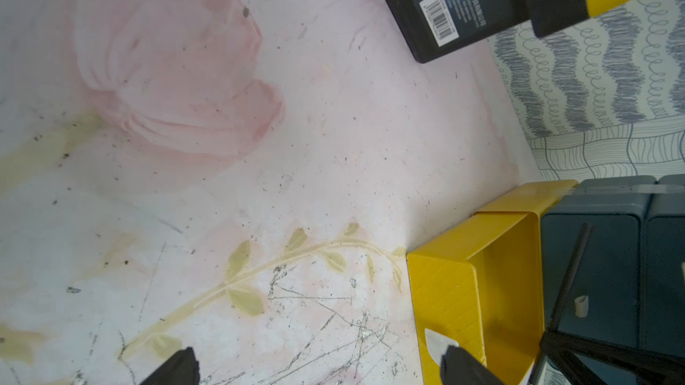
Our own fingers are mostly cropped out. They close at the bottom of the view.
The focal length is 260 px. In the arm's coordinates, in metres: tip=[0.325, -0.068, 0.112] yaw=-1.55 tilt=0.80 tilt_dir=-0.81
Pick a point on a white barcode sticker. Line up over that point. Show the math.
White barcode sticker: at (432, 4)
Where the gripper would land: (232, 304)
Error right in the image ≈ 0.154 m
Error up in the image ≈ 0.228 m
Image right, in the arm's axes = (cos(yaw), sin(yaw)) = (cos(-1.55), sin(-1.55)) = (0.021, -1.000)
Image up, in the arm's axes = (-sin(yaw), cos(yaw)) = (1.000, 0.021)
Move = error right · image right + error up · image up = 0.154 · (0.021, -1.000) + 0.228 · (1.000, 0.021) = (0.231, -0.149) m
Target = tip + move = (0.325, -0.068) + (0.231, -0.149) = (0.556, -0.217) m
Distance to move = √(0.231² + (-0.149)²) = 0.275 m
Lined up already (within 0.02 m)? 0.275 ≥ 0.02, so no
